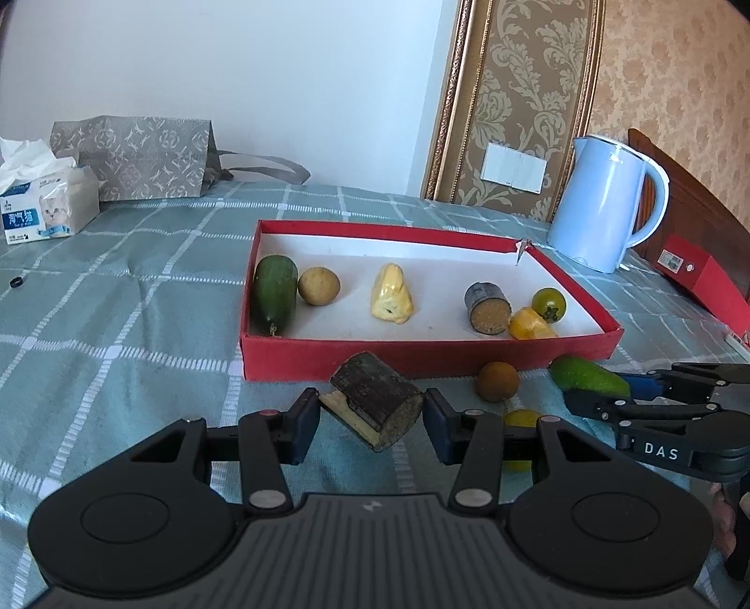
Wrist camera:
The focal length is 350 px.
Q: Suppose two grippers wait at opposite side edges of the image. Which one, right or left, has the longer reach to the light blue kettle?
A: left
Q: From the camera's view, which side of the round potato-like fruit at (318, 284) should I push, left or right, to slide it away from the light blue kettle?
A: right
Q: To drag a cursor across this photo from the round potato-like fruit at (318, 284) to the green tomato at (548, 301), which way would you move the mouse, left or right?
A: right
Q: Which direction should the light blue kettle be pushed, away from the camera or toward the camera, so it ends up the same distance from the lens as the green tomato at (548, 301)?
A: toward the camera
